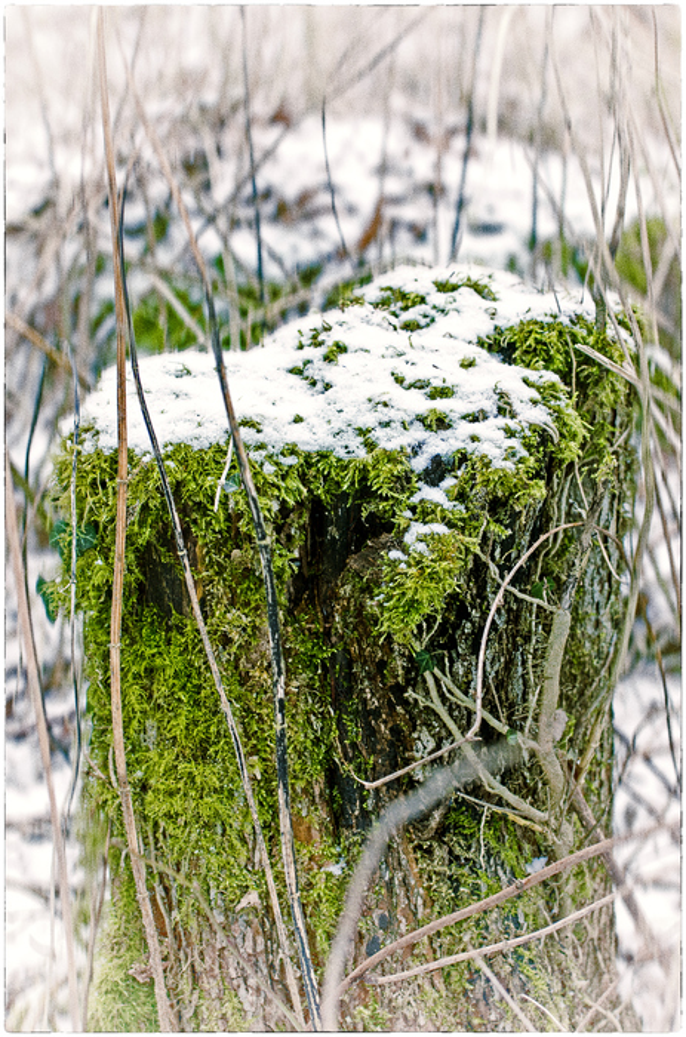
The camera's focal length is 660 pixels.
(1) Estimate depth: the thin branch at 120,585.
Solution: The camera is 26.8 centimetres from the thin branch at 120,585.
